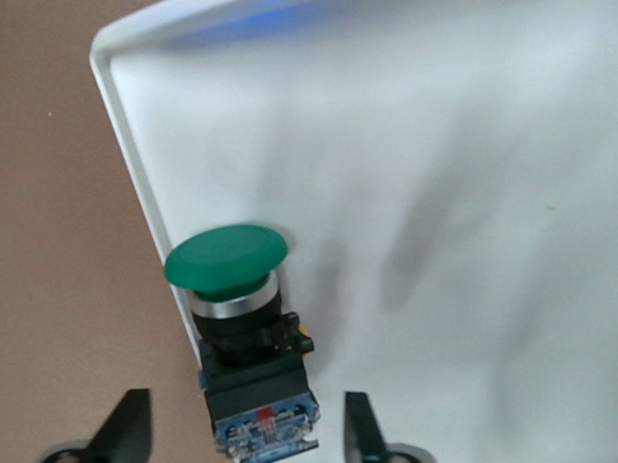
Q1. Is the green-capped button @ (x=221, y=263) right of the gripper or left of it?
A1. left

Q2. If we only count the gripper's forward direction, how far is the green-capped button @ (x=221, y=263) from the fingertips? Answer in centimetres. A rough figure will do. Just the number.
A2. 3

